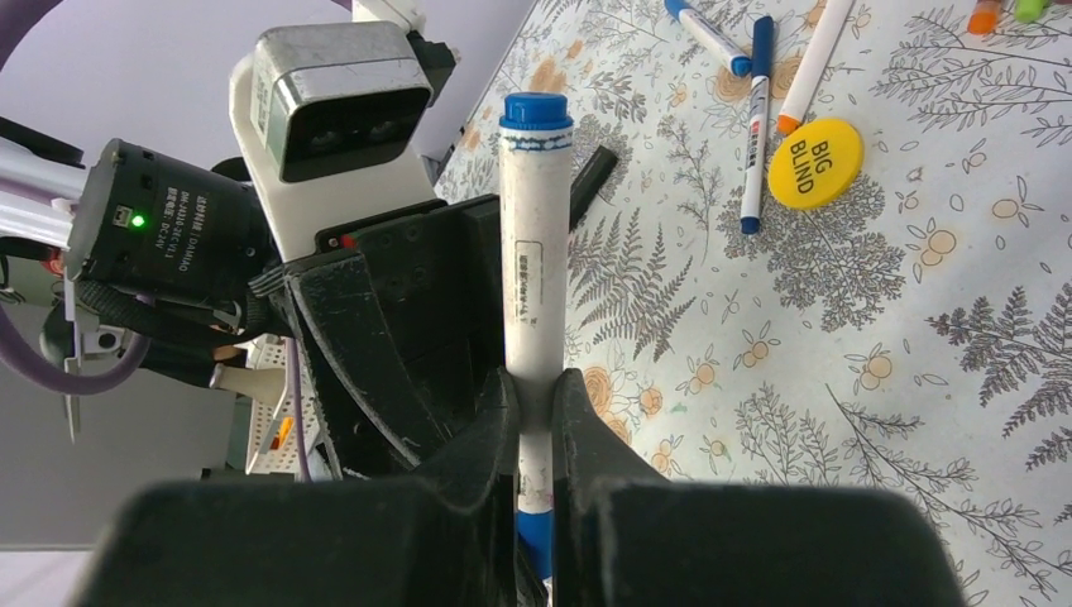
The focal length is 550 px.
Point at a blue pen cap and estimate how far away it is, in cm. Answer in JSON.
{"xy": [534, 113], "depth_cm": 10.8}
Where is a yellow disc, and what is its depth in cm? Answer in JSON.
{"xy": [817, 161], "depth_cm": 28.8}
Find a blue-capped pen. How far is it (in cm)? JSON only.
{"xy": [765, 25], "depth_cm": 33.6}
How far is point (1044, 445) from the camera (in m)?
0.193
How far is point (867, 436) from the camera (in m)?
0.241
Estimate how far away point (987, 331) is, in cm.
21.5
